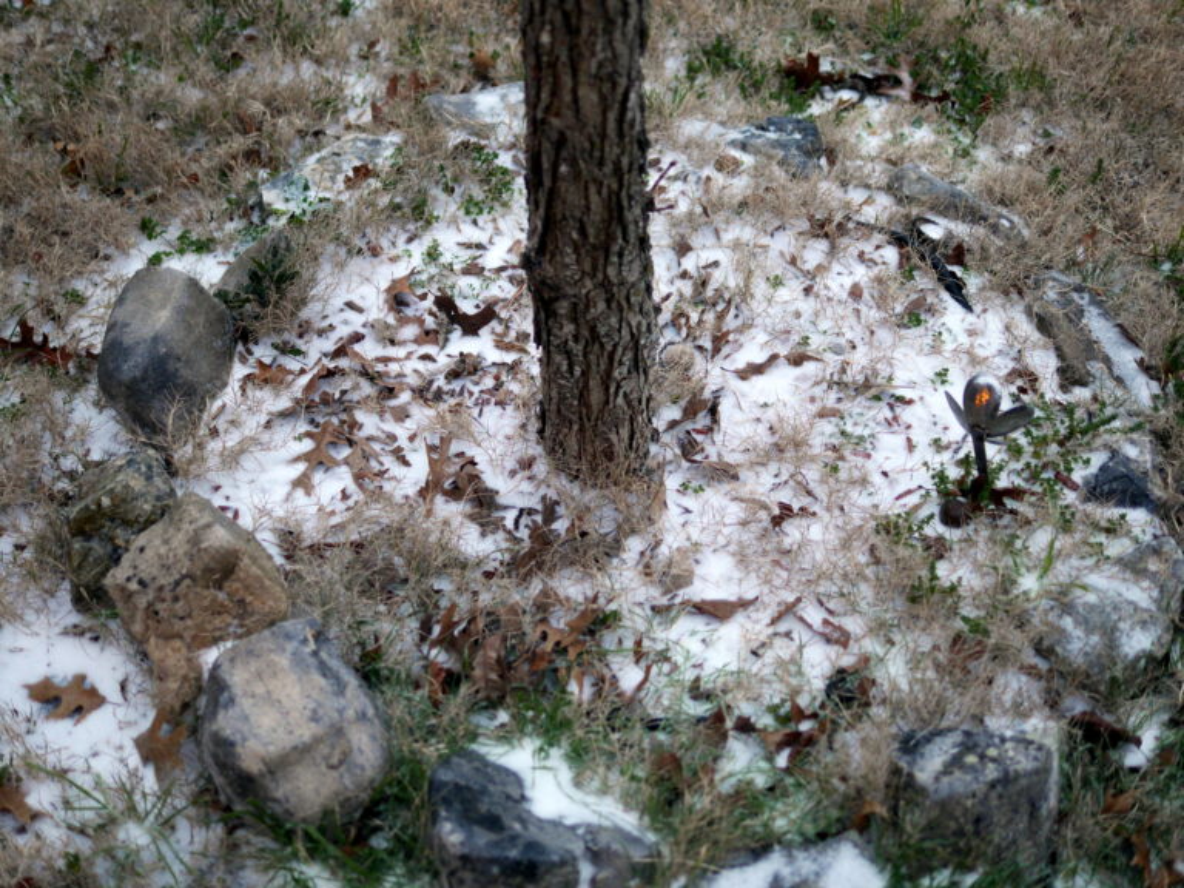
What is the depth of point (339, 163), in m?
2.834
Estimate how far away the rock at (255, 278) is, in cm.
269.2
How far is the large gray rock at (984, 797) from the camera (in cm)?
190.3
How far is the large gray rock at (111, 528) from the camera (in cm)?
224.2
